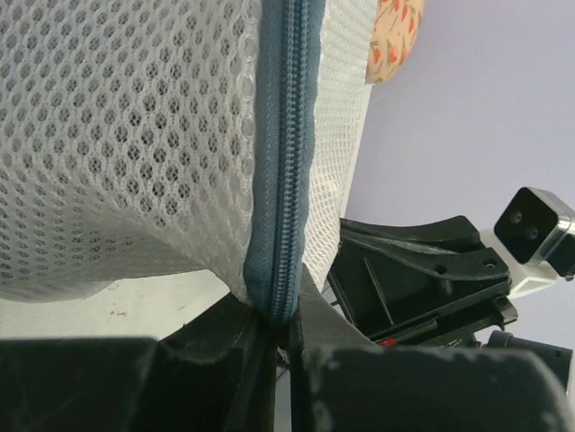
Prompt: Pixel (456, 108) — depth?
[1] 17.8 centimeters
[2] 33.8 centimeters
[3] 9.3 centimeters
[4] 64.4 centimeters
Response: 4

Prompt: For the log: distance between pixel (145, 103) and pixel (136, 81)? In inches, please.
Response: 0.2 inches

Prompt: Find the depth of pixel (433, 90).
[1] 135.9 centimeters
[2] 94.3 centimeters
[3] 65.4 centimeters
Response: 3

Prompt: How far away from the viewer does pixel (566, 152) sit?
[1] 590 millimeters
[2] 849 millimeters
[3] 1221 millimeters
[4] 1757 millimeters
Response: 1

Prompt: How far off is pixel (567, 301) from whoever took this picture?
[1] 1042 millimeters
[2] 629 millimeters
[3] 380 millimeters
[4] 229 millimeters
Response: 2

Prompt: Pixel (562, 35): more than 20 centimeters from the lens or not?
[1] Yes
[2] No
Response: 1

